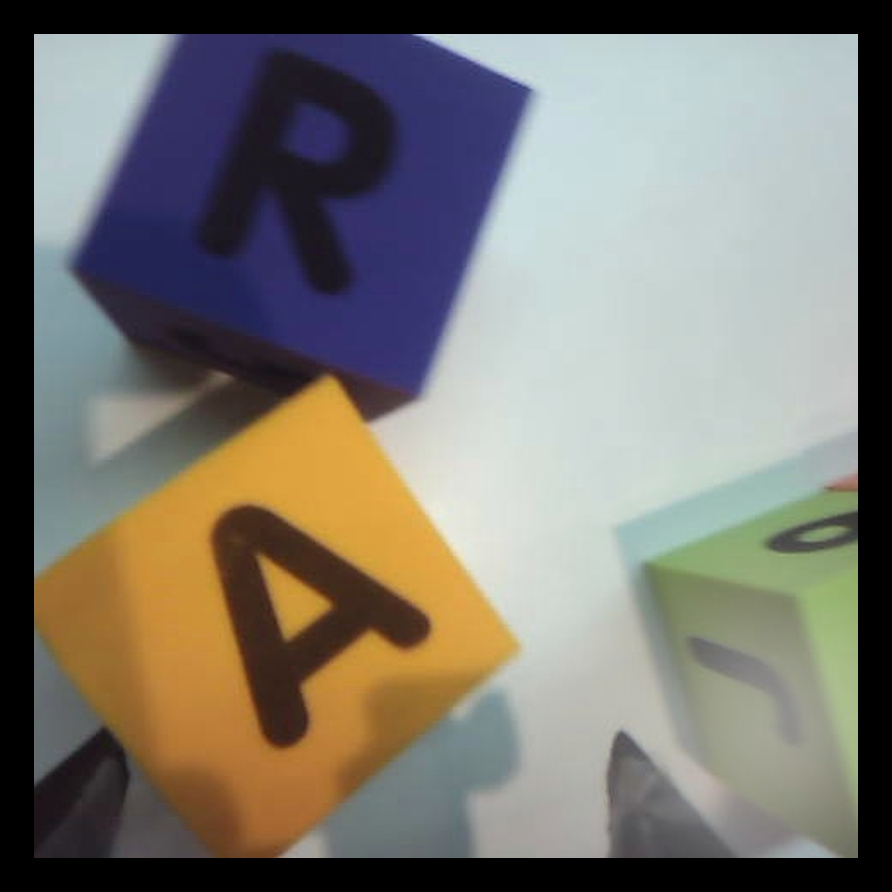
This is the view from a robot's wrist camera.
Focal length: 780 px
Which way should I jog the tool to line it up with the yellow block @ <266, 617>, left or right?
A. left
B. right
A
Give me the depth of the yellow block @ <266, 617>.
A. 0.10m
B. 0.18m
A
